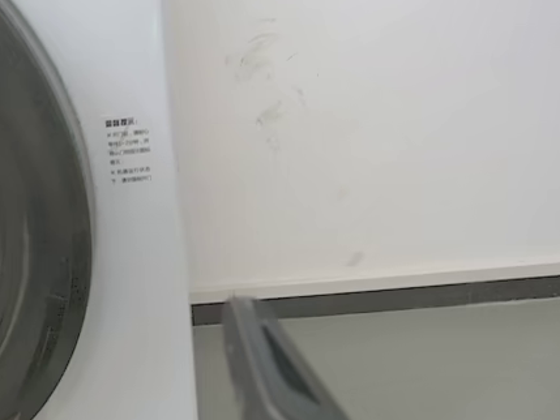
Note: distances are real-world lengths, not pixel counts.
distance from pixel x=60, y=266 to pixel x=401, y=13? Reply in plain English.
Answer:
The distance separating pixel x=60, y=266 and pixel x=401, y=13 is roughly 78.7 centimetres.
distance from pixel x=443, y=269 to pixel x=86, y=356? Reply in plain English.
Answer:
The distance separating pixel x=443, y=269 and pixel x=86, y=356 is roughly 83.5 centimetres.
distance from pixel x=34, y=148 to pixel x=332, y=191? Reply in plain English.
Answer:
The distance separating pixel x=34, y=148 and pixel x=332, y=191 is roughly 79.1 centimetres.
